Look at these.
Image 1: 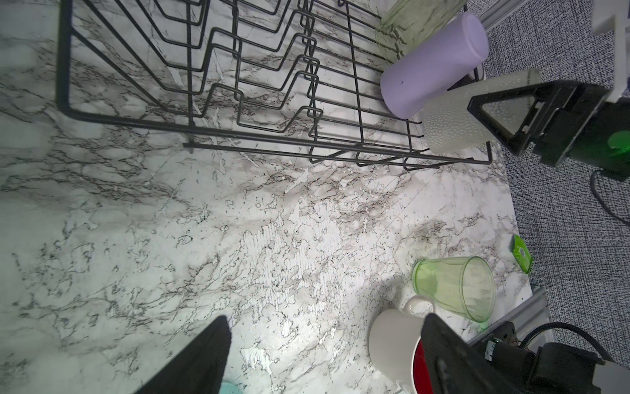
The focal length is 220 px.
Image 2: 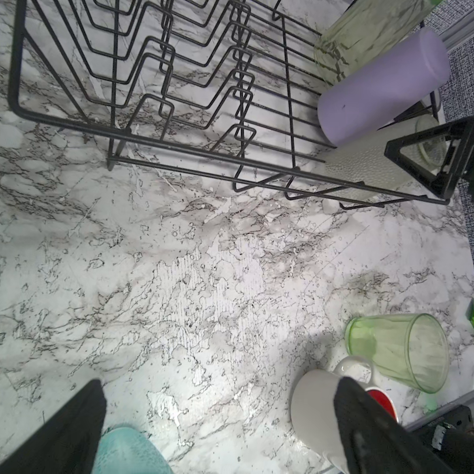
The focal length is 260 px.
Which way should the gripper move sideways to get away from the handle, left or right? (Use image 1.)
left
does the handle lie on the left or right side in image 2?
right
